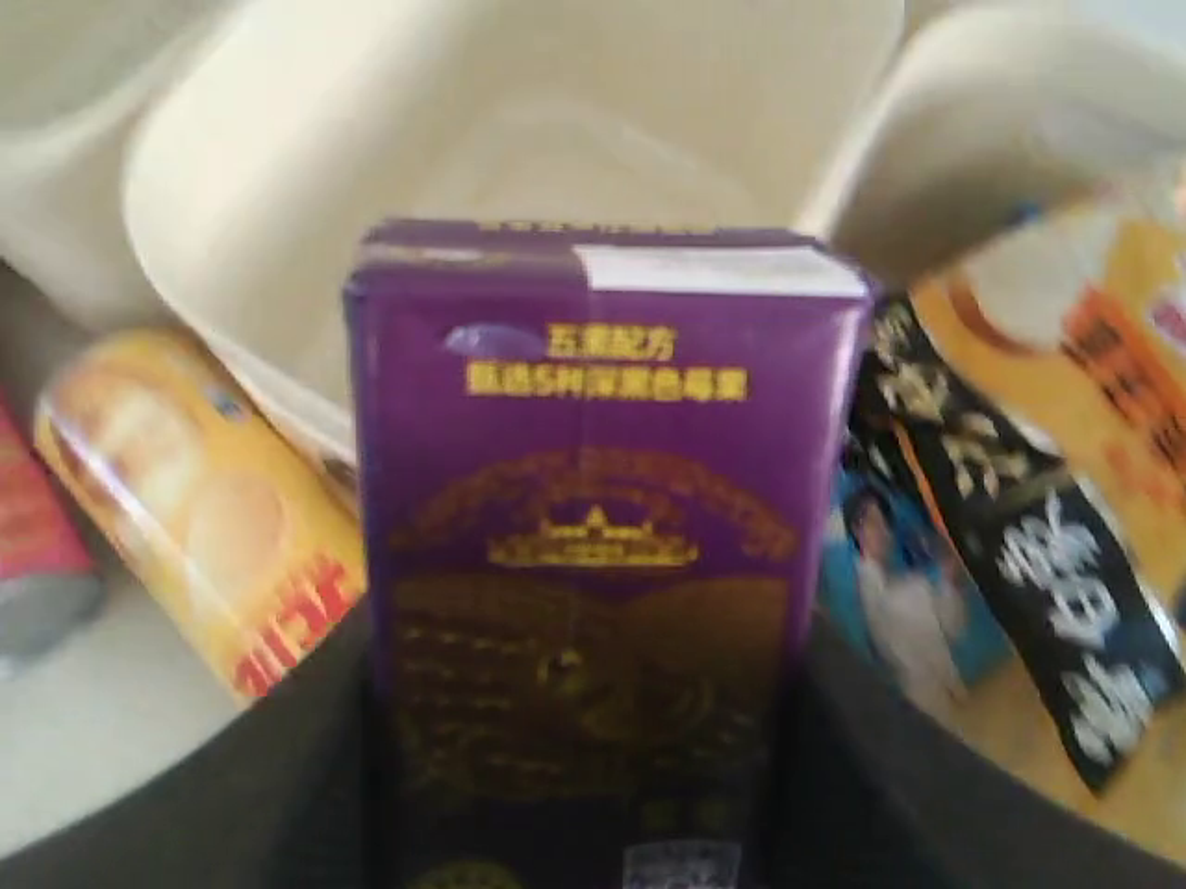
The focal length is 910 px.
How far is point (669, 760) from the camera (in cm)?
7.7
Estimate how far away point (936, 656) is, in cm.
32.3
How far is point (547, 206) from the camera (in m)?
0.433
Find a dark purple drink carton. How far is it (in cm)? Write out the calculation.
Location: (603, 412)
Edges: (370, 553), (816, 565)
Apparent size = √((816 - 370)² + (565 - 553)²) = 446 px
Actual size ≈ 4.1 cm
Depth = focal length · actual size / apparent size = 910 · 4.1 / 446 = 8.4 cm
